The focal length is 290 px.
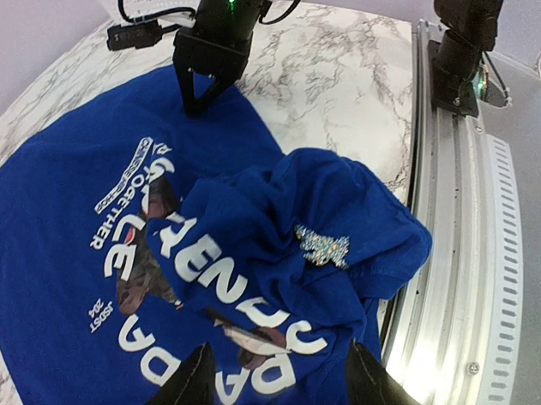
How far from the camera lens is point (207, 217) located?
0.154m

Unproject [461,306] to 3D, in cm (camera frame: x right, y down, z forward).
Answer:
(15.6, 8.5, 19.0)

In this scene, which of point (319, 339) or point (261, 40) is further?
point (261, 40)

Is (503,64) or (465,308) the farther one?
(503,64)

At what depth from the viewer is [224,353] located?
0.173 metres

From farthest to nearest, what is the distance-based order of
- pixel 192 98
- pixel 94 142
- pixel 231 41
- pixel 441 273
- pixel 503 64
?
pixel 503 64, pixel 94 142, pixel 192 98, pixel 231 41, pixel 441 273

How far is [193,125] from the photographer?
0.299 m

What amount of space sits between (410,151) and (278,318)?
216 millimetres

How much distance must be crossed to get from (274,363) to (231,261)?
0.068 metres

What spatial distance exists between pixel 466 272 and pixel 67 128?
491 millimetres

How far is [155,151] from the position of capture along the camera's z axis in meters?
0.246

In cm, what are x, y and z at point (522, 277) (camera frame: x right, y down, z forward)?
(23.9, 7.0, 19.5)

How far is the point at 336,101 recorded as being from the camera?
312 mm

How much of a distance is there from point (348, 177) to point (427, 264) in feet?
0.331

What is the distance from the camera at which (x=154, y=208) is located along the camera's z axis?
0.616ft

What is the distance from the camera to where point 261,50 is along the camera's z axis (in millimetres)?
382

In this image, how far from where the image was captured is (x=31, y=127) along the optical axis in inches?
13.67

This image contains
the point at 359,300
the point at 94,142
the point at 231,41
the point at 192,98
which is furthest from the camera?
the point at 94,142

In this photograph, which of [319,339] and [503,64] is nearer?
[319,339]

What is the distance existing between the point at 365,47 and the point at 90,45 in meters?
0.549

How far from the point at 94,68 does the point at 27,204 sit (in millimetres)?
285

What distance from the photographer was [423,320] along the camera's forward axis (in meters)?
0.188

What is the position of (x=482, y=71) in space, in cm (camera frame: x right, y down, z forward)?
(32.5, -20.6, 33.2)
